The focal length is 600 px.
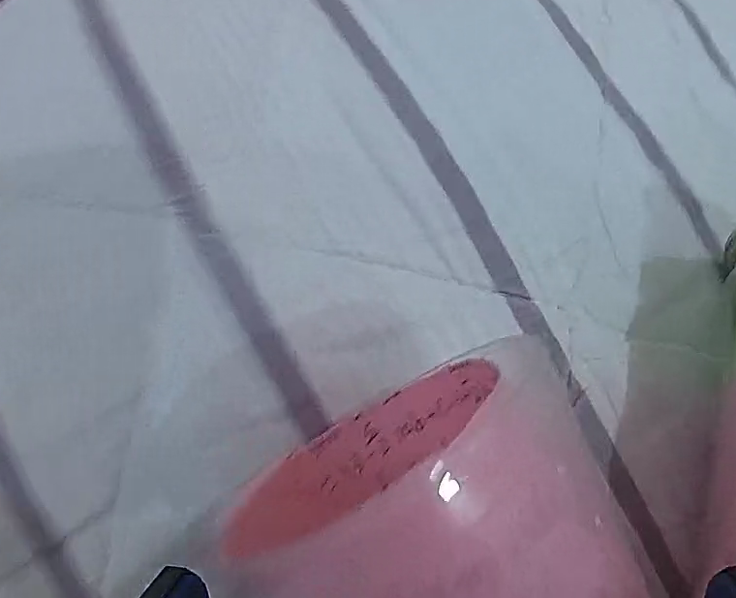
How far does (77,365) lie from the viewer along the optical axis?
0.122m

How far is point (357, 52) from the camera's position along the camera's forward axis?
154mm

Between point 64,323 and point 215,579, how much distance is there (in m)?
0.066

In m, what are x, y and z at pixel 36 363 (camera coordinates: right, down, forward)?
(-0.076, 0.011, 0.121)

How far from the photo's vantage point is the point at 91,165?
135 mm

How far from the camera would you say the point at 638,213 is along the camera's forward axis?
0.156 meters

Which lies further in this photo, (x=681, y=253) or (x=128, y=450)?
(x=681, y=253)

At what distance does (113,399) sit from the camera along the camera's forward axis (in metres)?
0.122

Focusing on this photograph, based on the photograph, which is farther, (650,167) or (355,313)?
(650,167)

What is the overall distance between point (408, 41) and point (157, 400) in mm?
114

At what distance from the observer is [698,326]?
15.0cm

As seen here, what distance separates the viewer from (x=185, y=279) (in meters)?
0.131

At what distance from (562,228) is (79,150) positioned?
0.410ft

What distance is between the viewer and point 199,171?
138 millimetres

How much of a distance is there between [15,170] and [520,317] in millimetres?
133

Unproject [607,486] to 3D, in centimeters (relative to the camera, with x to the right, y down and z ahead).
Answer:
(5.9, 4.5, 13.4)

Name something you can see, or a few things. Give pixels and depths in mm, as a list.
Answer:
- round striped table (234, 171): 140 mm
- pink translucent cup (457, 578): 74 mm

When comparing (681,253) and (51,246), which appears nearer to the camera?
(51,246)
